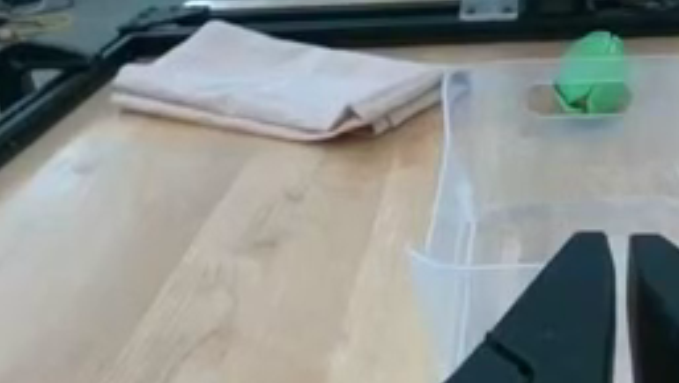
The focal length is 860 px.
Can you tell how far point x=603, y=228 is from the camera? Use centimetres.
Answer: 43.6 cm.
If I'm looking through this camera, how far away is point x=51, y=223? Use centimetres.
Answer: 53.3 cm.
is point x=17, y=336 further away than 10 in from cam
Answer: Yes.
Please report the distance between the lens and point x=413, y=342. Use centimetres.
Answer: 38.1 cm.
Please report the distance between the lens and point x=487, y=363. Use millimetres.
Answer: 72 mm.
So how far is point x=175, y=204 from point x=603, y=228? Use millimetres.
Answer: 248 mm.
